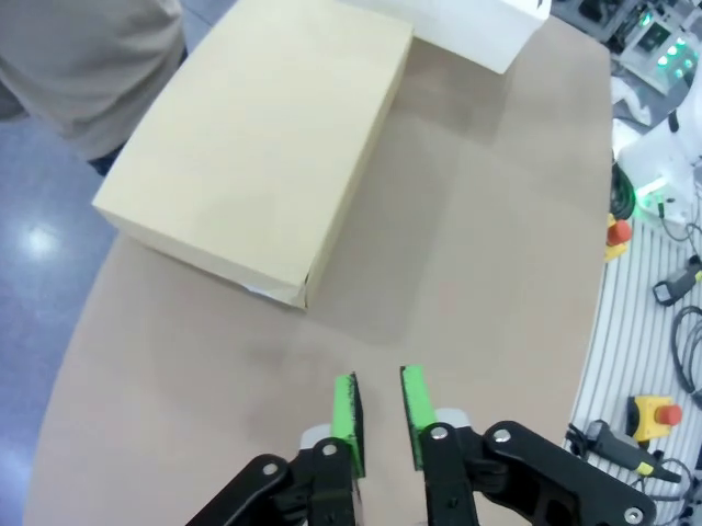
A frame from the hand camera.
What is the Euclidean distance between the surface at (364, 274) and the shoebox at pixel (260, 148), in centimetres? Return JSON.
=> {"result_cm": 18.0}
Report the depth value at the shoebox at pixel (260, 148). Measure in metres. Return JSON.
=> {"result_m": 0.330}
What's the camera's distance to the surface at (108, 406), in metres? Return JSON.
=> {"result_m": 0.371}
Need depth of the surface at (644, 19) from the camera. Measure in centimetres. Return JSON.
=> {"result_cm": 139.4}
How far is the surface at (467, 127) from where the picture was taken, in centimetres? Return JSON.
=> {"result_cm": 50.2}
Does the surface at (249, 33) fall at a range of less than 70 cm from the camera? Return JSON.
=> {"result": true}
